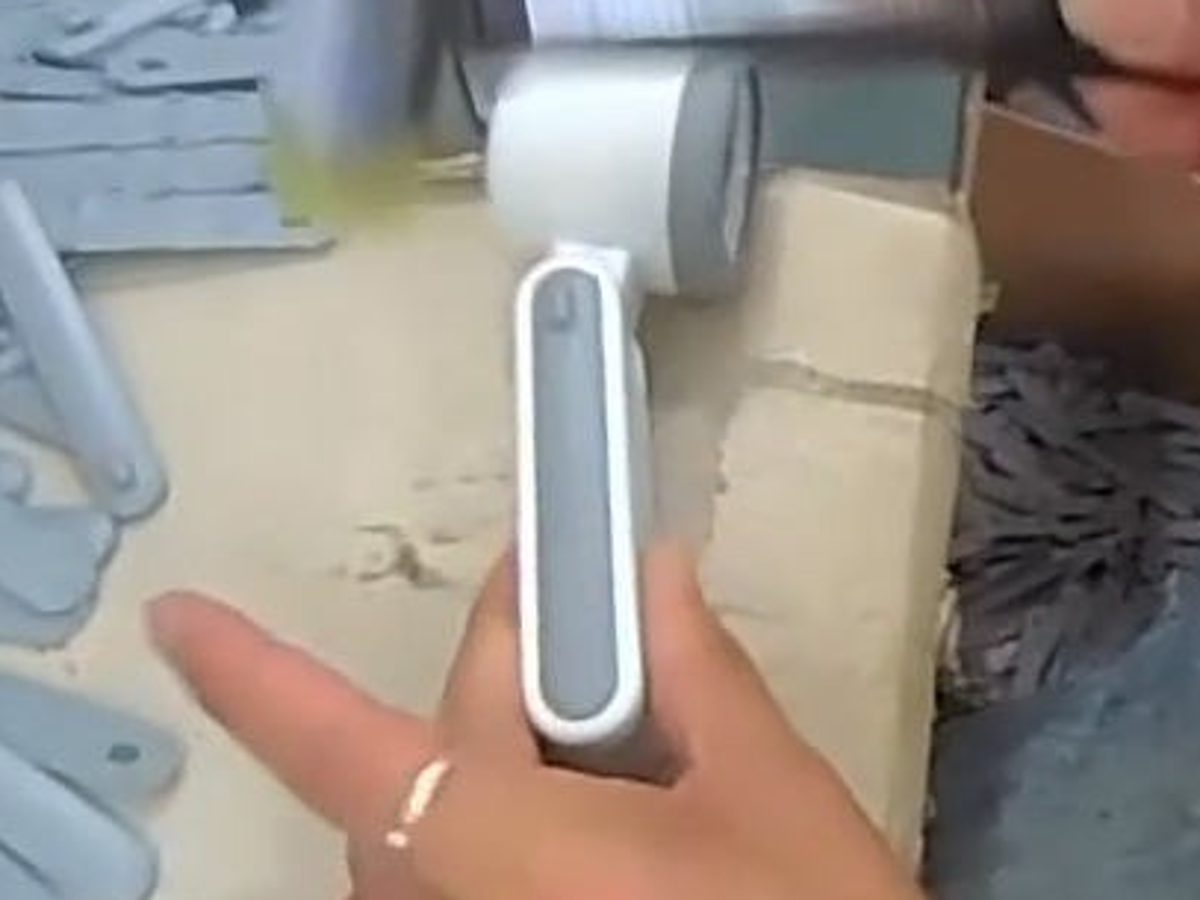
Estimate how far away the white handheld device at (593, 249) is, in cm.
37.4
